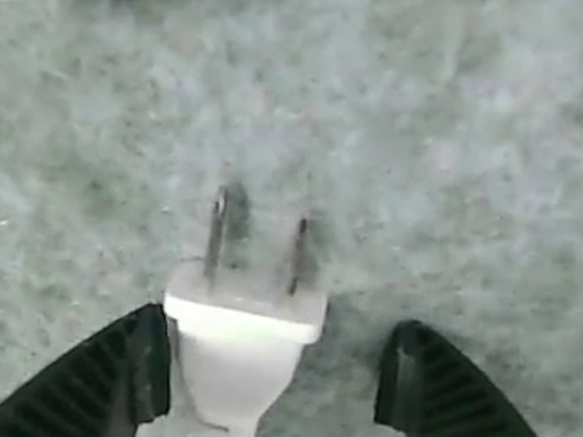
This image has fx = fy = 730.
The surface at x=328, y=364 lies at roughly 11.8 cm from the camera.
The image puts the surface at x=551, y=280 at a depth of 10.3 cm.
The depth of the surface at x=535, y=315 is 10.7 cm.
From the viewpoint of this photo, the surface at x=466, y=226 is 10.1 cm away.
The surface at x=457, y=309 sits 10.8 cm from the camera.
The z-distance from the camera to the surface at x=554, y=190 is 9.6 cm.
